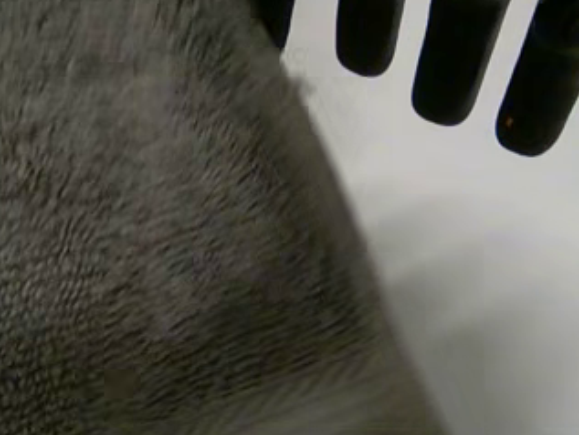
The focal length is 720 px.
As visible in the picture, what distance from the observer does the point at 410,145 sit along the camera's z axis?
0.295m

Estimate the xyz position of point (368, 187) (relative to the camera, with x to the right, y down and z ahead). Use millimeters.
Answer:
(28, -11, 266)

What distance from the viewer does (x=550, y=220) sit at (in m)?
0.270

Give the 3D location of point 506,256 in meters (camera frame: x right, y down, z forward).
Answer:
(0.073, 0.014, 0.246)

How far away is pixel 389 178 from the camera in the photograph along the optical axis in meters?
0.273

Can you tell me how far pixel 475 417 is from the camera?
0.187 metres

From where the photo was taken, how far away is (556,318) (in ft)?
0.737

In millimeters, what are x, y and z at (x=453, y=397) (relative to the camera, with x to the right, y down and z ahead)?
(44, 48, 191)

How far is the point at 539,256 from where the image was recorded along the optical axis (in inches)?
9.82

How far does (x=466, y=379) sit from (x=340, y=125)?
0.133m

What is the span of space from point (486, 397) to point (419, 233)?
70 millimetres

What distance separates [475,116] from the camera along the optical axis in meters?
0.325

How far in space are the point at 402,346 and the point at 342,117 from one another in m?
0.128

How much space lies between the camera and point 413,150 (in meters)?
0.292

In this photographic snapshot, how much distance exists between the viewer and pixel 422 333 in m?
0.209
